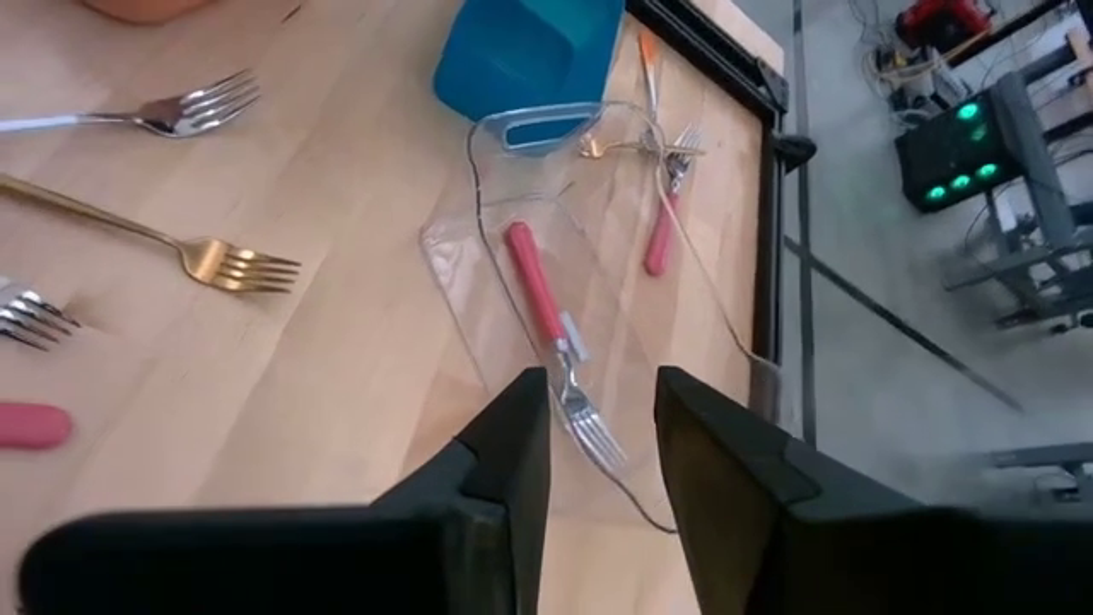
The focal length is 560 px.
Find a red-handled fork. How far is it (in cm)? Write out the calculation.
Pixel: (590, 433)
Edges: (508, 229), (608, 470)
Size in pixels = sqrt((608 - 508)**2 + (470 - 229)**2) = 261 px
Physical size ~ 19.5 cm
Distance from the camera = focal length * physical size / size in pixels = 560 * 19.5 / 261 = 41.8 cm
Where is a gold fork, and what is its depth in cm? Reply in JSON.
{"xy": [226, 265], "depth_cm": 31.1}
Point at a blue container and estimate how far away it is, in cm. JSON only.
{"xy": [530, 48], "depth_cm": 51.3}
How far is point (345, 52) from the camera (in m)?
0.41
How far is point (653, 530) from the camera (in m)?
0.41
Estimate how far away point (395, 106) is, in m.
0.41
